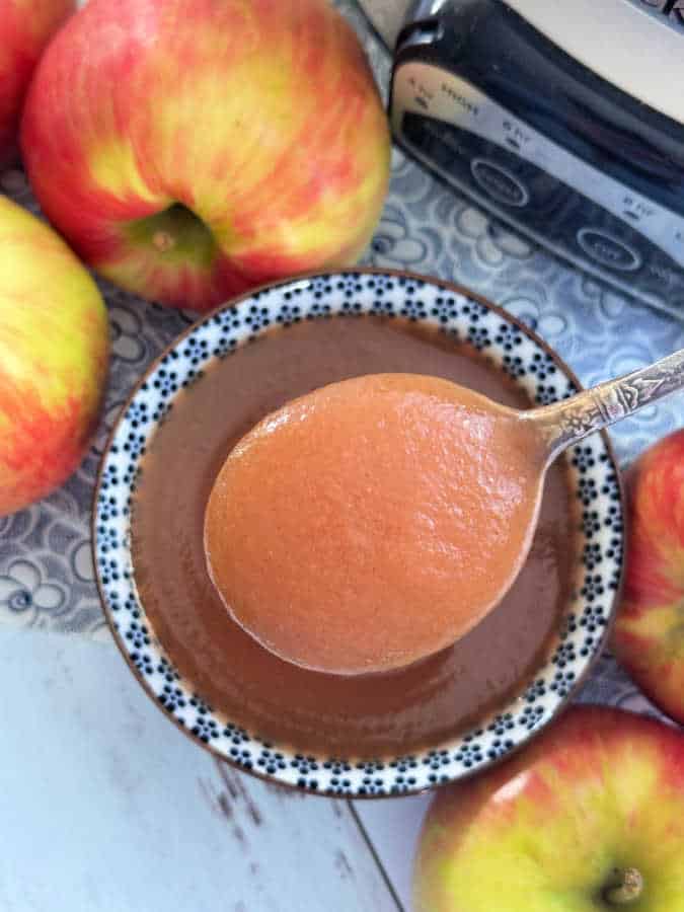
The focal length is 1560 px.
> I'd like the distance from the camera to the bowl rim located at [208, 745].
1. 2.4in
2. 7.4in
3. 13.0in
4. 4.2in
3.
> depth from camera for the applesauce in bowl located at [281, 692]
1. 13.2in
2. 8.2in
1.
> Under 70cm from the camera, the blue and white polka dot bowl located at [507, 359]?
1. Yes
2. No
1.
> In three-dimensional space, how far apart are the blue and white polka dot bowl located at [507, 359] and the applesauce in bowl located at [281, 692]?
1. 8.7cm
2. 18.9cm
1.
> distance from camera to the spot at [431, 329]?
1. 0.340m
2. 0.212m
1.
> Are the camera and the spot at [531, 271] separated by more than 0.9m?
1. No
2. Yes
1.
